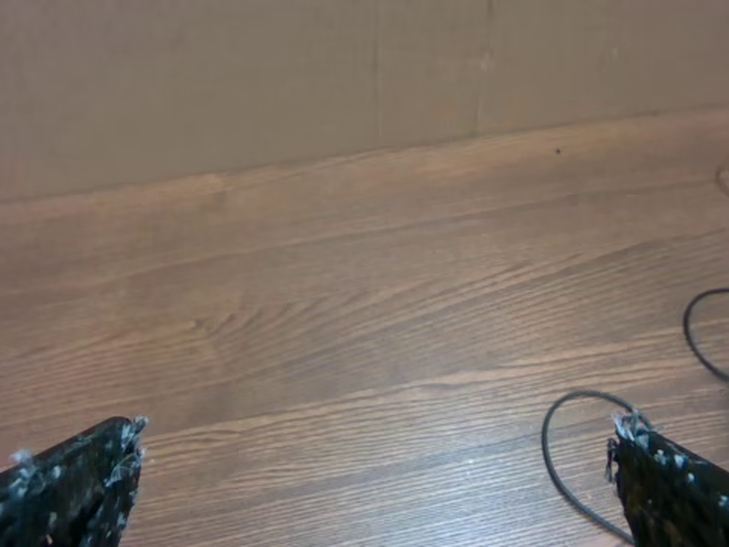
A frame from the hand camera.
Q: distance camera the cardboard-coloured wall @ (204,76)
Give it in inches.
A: Roughly 23.7 in from the viewpoint.
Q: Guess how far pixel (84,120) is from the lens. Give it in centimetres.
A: Close to 61.6 cm.
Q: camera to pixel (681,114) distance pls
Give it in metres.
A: Maybe 0.751 m.
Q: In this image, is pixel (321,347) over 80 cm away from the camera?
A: No.
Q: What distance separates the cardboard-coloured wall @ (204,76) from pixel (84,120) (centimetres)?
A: I get 15.9 cm.
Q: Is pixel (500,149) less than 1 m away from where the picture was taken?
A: Yes.
